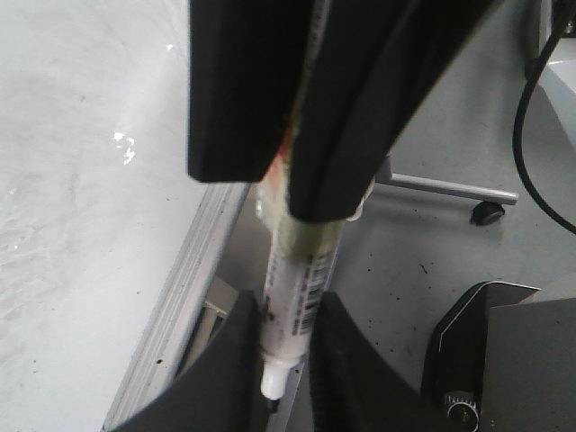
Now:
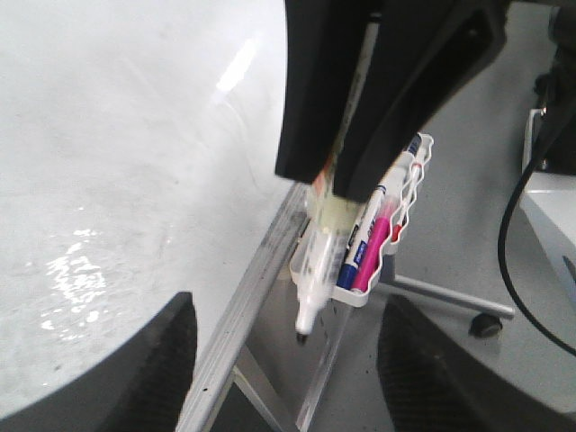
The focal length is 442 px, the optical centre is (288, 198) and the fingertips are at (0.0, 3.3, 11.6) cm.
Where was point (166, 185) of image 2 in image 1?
[68, 104]
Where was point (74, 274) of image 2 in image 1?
out of view
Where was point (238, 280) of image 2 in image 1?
[188, 220]
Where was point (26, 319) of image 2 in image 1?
out of view
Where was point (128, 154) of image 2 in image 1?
[1, 64]
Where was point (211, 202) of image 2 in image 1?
[139, 120]
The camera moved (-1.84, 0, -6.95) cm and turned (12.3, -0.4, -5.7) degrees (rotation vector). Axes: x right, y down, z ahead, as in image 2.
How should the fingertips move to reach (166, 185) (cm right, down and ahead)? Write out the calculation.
Match in image 1: (68, 104)
Lens distortion: small
With the camera's turn undone = (68, 104) rotated by (-12.3, 0.4, 5.7) degrees = (83, 180)
Parallax in x = 83 − 166 = -83 px
Pixels from centre = 83 − 288 = -205 px
Depth = (focal length × move right − pixels from centre × move ahead) / parallax = (442 × (-1.84) − (-205) × (-6.95)) / (-83) = (-813.28 − 1424.75) / (-83) = -2238.03 / (-83) = 27.0 cm
Right of the camera = (x − centre x) × depth / focal length = (166 − 288) × 27.0 / 442 = -7.5 cm
Down from the camera = (y − centre y) × depth / focal length = (185 − 198) × 27.0 / 442 = -0.8 cm
From the fingertips = (right, down, depth) − fingertips = (-7.5, -0.8, 27.0) − (0.0, 3.3, 11.6) = (-7.5, -4.1, 15.4) cm
If I closed now, would that point be between the fingertips? no
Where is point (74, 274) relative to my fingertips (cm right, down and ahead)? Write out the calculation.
Match in image 1: out of view, so can't triangulate
Depth ≈ 23.1 cm
Right of the camera = (x − centre x) × depth / focal length = (74 − 288) × 23.1 / 442 = -11.2 cm
Down from the camera = (y − centre y) × depth / focal length = (274 − 198) × 23.1 / 442 = 4.0 cm
From the fingertips = (right, down, depth) − fingertips = (-11.2, 4.0, 23.1) − (0.0, 3.3, 11.6) = (-11.2, 0.7, 11.5) cm
If I closed now, would that point be between the fingertips? no
